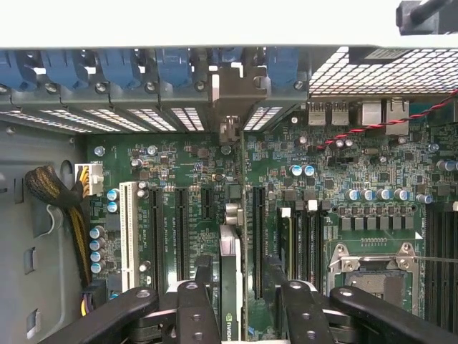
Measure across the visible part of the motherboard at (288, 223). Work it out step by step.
Actual size ≈ 27.1 cm
Edge pixels: (91, 231), (426, 219)
Apparent size = √((426 - 91)² + (231 - 219)²) = 335 px
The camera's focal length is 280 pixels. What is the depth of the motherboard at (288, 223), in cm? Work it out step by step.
Depth = focal length × actual size / apparent size = 280 × 27.1 / 335 = 22.7 cm
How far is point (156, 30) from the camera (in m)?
0.074
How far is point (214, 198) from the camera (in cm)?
22.6
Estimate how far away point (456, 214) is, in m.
0.225
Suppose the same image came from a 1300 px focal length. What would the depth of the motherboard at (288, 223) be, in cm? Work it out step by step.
Depth = focal length × actual size / apparent size = 1300 × 27.1 / 335 = 105.2 cm
